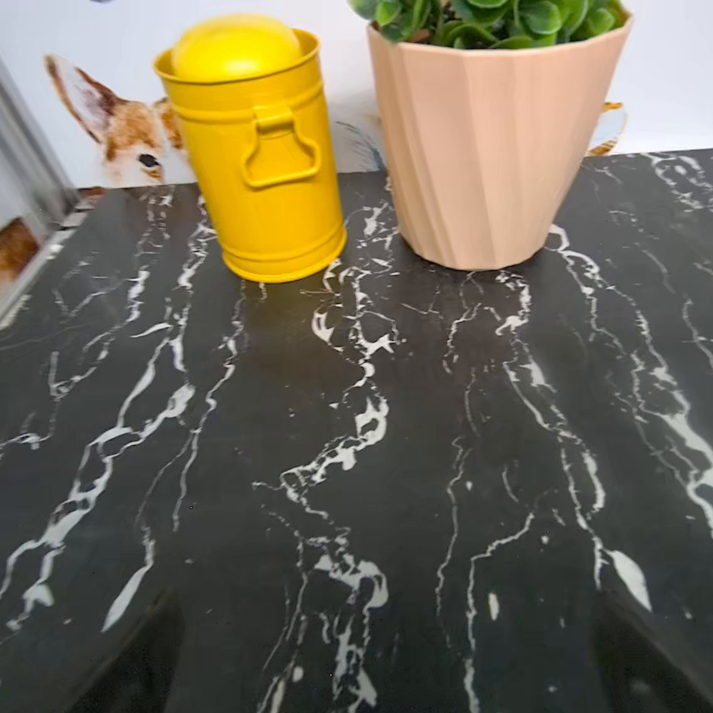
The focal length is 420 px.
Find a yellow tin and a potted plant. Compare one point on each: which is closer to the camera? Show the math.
Yellow tin: at (256, 150), depth ≈ 23.3 cm
Potted plant: at (491, 131), depth ≈ 20.8 cm
Depths: 20.8 < 23.3
Closer: potted plant
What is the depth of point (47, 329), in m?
0.266
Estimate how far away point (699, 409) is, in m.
0.208
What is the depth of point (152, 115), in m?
0.364
